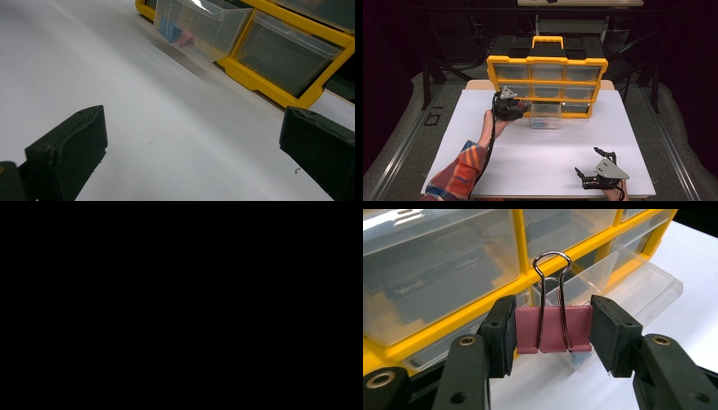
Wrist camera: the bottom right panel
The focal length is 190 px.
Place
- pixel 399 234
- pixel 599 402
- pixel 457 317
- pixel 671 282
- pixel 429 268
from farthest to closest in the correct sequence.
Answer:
1. pixel 599 402
2. pixel 671 282
3. pixel 457 317
4. pixel 429 268
5. pixel 399 234

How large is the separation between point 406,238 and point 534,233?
8.6cm

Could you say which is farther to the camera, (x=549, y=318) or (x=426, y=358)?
(x=426, y=358)

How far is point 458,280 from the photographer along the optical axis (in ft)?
0.42

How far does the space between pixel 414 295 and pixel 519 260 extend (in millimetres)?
77

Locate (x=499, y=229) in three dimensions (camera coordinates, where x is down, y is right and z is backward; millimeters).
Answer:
(-53, -27, -123)

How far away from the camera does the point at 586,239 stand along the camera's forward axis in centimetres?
19.3

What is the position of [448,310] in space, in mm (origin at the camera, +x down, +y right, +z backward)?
(1, -68, -138)

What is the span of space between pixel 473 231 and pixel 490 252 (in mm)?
19

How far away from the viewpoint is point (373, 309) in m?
0.10

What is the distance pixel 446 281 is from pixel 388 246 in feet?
0.14

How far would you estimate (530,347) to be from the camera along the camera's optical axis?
3.67 inches

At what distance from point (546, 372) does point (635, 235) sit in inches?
8.10

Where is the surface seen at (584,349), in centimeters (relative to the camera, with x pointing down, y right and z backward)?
(2.1, 2.3, -9.6)

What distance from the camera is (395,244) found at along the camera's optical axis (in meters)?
0.08

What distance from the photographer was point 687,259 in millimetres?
351

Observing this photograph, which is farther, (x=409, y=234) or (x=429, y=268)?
(x=429, y=268)

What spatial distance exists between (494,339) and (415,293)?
3.02 inches

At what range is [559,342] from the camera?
0.309 feet

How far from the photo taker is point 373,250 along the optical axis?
8.2cm

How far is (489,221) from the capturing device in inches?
4.48

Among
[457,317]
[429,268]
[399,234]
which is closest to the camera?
[399,234]

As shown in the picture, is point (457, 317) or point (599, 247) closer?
point (457, 317)
